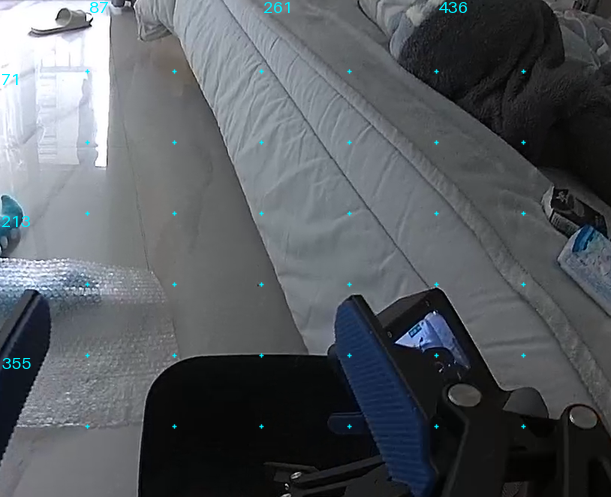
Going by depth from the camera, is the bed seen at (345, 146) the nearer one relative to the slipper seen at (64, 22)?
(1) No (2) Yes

2

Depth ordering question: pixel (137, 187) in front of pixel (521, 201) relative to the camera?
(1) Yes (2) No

2

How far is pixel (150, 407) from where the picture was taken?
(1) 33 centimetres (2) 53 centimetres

1

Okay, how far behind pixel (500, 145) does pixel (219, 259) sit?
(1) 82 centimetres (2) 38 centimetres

2

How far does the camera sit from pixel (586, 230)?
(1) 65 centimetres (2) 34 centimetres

2

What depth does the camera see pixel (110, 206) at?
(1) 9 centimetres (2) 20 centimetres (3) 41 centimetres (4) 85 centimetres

4

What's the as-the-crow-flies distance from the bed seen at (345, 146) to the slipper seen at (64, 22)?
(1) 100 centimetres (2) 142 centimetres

2

